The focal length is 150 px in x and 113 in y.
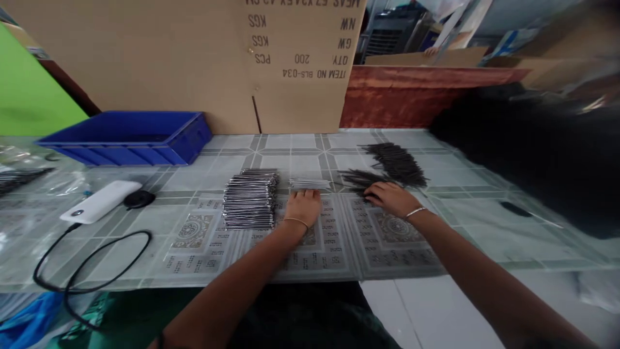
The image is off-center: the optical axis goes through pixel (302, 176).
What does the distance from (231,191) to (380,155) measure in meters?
0.519

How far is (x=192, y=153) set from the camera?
538mm

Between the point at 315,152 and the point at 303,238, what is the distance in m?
0.400

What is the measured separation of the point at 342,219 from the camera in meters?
0.388

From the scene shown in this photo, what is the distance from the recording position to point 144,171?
19.80 inches

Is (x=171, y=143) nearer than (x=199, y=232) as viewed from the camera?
No

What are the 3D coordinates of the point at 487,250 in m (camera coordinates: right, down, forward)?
(0.419, 0.223, 0.348)

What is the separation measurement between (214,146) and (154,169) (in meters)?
0.217

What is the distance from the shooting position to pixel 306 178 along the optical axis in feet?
1.609

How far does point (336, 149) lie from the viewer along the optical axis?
614 millimetres

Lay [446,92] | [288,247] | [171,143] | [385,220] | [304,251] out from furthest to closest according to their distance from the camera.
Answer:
[446,92]
[171,143]
[385,220]
[304,251]
[288,247]

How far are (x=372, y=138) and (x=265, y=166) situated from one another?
1.667 feet

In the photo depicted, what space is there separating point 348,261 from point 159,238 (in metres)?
0.421

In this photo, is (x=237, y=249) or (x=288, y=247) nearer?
(x=288, y=247)

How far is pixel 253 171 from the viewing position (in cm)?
49.9

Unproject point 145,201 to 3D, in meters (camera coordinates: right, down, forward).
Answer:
(-0.423, 0.087, 0.412)

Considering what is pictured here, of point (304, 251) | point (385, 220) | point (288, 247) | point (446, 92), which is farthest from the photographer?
point (446, 92)

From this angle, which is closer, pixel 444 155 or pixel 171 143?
pixel 171 143

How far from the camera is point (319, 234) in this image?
0.358 metres

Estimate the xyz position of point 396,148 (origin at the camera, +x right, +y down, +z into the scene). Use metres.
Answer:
(0.358, -0.141, 0.586)

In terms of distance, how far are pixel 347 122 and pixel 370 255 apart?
26.43 inches

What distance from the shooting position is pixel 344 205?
16.56 inches

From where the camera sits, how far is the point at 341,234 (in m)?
0.361
